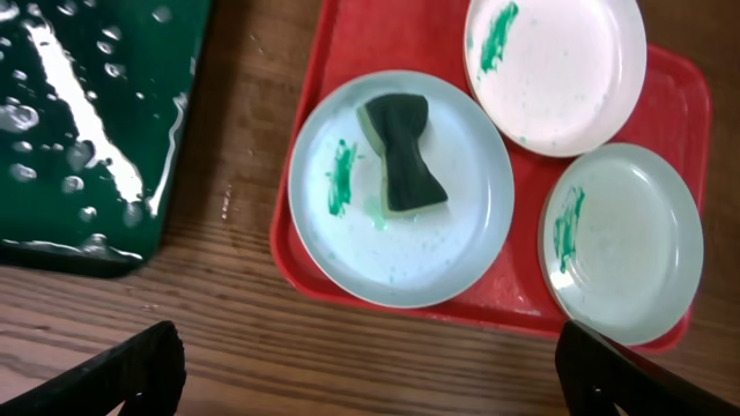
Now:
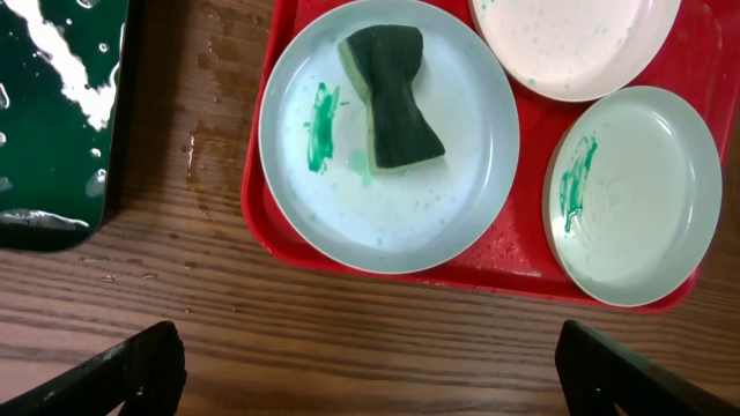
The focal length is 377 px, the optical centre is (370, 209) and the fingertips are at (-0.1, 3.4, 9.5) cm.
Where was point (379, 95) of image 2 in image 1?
[392, 149]
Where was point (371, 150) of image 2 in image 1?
[384, 196]
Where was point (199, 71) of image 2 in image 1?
[239, 129]
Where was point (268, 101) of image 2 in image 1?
[297, 153]
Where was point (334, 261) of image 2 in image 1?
[351, 295]
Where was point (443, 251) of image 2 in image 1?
[448, 288]
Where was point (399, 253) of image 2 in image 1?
[409, 290]
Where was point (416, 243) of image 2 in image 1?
[424, 281]
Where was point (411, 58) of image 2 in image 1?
[418, 119]
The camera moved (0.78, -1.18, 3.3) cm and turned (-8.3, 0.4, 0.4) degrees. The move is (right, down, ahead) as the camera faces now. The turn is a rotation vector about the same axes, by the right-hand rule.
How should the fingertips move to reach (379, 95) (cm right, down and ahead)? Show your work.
Match in image 1: (392, 149)
Lens distortion: small
Corrected for the turn = (392, 149) rotated by (8.3, -0.4, -0.4) degrees = (389, 91)
Disparity in x = 389 - 379 = 10 px
Pixels from centre = 389 - 370 = 19 px
Depth = (focal length × move right - pixels from centre × move ahead) / disparity = (377 × 0.78 - 19 × 3.3) / 10 = (294.06 - 62.7) / 10 = 231.36 / 10 = 23.1 cm
Right of the camera = (x - centre x) × depth / focal length = (379 - 370) × 23.1 / 377 = 0.6 cm
Down from the camera = (y - centre y) × depth / focal length = (95 - 209) × 23.1 / 377 = -7.0 cm
Offset = (right, down, depth) - fingertips = (0.6, -7.0, 23.1) - (-0.1, 3.4, 9.5) = (0.7, -10.4, 13.6) cm
Between the fingers? no
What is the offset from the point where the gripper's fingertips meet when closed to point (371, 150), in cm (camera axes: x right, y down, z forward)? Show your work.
Match in image 1: (384, 196)
Lens distortion: small
Corrected for the turn = (384, 196) rotated by (8.3, -0.4, -0.4) degrees = (381, 141)
Disparity in x = 381 - 371 = 10 px
Pixels from centre = 381 - 370 = 11 px
Depth = (focal length × move right - pixels from centre × move ahead) / disparity = (377 × 0.78 - 11 × 3.3) / 10 = (294.06 - 36.3) / 10 = 257.76 / 10 = 25.8 cm
Right of the camera = (x - centre x) × depth / focal length = (371 - 370) × 25.8 / 377 = 0.1 cm
Down from the camera = (y - centre y) × depth / focal length = (150 - 209) × 25.8 / 377 = -4.0 cm
Offset = (right, down, depth) - fingertips = (0.1, -4.0, 25.8) - (-0.1, 3.4, 9.5) = (0.2, -7.4, 16.3) cm
Between the fingers? no
